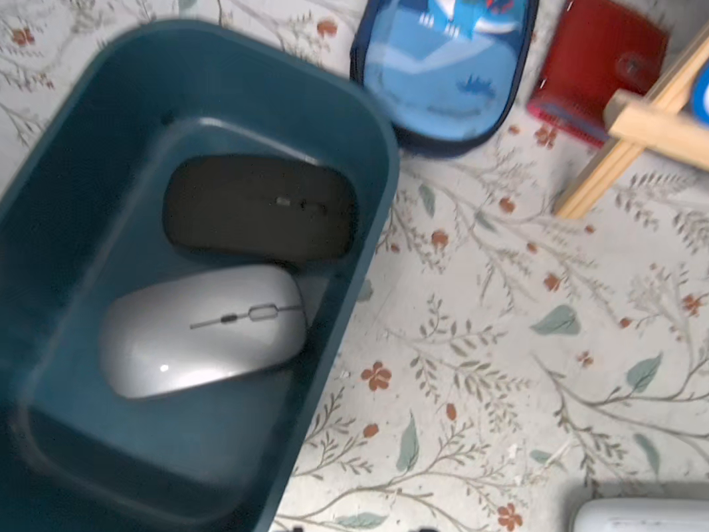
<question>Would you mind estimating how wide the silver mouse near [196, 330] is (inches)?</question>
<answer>1.9 in</answer>
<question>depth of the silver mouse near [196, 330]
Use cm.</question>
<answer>21.6 cm</answer>
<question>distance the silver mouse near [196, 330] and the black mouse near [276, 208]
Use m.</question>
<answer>0.080 m</answer>
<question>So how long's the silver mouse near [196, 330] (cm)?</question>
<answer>10.5 cm</answer>
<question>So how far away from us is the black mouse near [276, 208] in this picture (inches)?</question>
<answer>10.0 in</answer>
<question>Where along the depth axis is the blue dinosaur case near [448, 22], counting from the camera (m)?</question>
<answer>0.286 m</answer>
